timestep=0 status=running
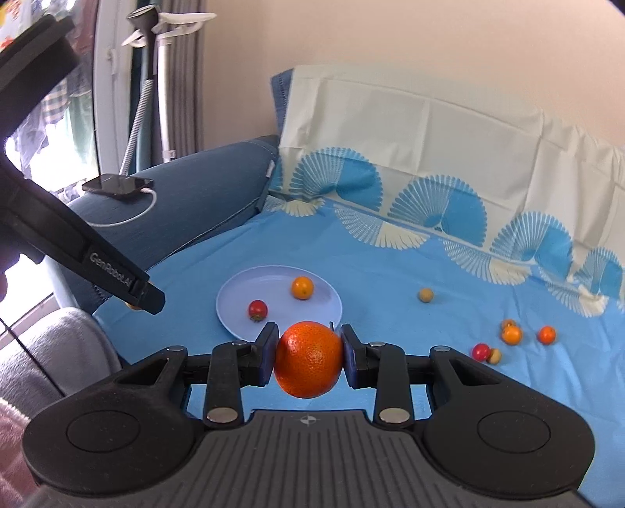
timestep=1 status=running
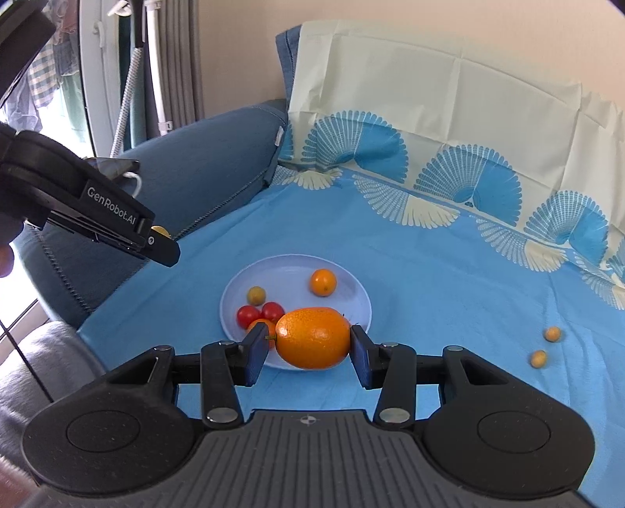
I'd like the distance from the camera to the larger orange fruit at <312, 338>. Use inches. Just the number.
4.7
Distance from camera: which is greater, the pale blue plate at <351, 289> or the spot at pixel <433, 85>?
spot at pixel <433, 85>
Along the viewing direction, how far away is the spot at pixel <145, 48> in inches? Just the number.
21.8
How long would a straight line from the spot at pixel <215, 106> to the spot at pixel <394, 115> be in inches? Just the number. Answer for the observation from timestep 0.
29.5
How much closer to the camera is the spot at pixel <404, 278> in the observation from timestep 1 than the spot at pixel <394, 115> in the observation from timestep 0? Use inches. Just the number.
8.4
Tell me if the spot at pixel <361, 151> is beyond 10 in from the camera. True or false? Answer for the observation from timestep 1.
True
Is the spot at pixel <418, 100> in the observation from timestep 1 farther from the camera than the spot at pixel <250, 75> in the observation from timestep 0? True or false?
False
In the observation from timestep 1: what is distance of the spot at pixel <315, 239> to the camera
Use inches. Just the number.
20.1
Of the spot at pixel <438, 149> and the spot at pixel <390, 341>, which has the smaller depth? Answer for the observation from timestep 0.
spot at pixel <390, 341>
